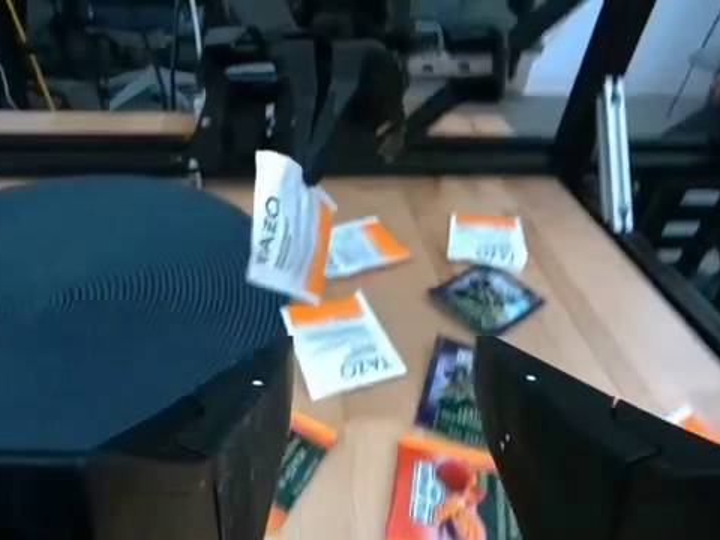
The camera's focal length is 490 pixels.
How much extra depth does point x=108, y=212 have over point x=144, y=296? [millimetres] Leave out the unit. 81
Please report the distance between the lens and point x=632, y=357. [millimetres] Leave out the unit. 359
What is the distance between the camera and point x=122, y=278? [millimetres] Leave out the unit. 373
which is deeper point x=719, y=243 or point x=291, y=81 point x=719, y=243
